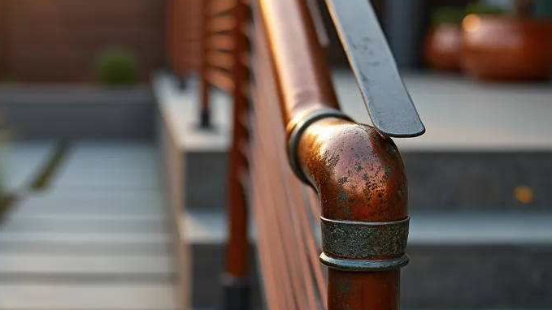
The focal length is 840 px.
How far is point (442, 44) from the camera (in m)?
6.00
